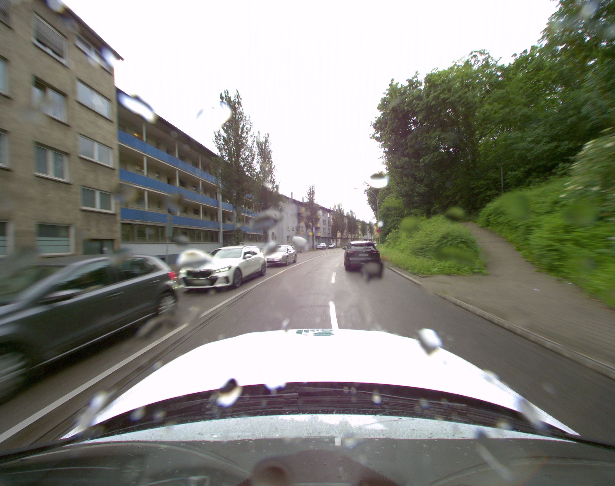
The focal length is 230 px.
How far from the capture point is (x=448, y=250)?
1026cm

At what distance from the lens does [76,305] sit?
3030mm

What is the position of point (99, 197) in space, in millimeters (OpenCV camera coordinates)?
(-11877, -2452, 12881)

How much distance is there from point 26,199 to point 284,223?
1636 inches

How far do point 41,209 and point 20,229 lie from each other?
1.12 metres

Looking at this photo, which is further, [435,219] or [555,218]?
[435,219]

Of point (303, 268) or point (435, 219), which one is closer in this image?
point (303, 268)

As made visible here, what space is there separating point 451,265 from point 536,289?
10.8 feet

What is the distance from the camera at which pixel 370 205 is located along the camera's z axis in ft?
208

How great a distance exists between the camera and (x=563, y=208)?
9199 millimetres

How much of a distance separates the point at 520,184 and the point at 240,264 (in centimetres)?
2376

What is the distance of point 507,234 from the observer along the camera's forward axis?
44.2 ft

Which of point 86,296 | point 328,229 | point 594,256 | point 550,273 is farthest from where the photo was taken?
point 328,229

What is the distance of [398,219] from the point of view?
3582 centimetres

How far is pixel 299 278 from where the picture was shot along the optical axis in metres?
10.1

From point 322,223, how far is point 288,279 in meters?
62.1

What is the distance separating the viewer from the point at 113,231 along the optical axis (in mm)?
13503

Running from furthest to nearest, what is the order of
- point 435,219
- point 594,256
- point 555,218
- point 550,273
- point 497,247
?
point 435,219 > point 497,247 > point 555,218 > point 550,273 > point 594,256

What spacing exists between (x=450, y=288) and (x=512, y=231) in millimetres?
9789

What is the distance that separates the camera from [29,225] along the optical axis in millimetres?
9632

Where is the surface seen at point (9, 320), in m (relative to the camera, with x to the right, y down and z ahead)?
(-3.20, 0.82, 2.43)

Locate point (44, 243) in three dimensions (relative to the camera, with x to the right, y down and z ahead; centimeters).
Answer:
(-1197, 7, 1032)
